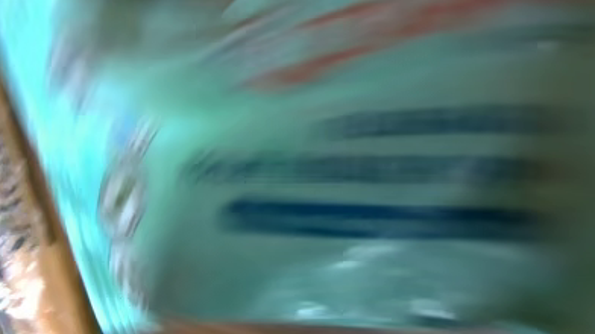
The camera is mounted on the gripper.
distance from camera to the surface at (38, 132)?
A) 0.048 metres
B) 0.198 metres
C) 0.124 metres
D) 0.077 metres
C
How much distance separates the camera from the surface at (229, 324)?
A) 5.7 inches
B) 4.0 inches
A
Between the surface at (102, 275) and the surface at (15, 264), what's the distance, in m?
0.022 metres.
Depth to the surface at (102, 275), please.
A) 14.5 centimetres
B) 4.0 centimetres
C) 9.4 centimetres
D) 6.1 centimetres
A
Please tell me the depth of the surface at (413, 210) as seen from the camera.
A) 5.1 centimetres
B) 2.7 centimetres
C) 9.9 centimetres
C
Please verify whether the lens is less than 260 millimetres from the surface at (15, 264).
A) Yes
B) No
A
